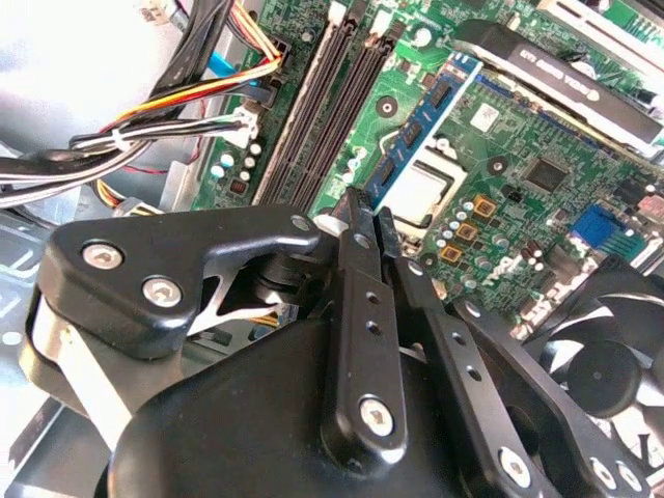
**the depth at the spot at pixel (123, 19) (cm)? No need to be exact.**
22 centimetres.

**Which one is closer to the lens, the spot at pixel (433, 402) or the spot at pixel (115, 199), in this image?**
The spot at pixel (433, 402).

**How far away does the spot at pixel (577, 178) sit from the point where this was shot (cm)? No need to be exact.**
25 centimetres.

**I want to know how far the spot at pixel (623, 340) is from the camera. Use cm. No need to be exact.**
19 centimetres.

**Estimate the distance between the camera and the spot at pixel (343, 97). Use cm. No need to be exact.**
22 centimetres.

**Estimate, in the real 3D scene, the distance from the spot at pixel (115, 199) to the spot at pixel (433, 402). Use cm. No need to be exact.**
22 centimetres.

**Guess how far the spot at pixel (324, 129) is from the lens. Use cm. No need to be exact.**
23 centimetres.

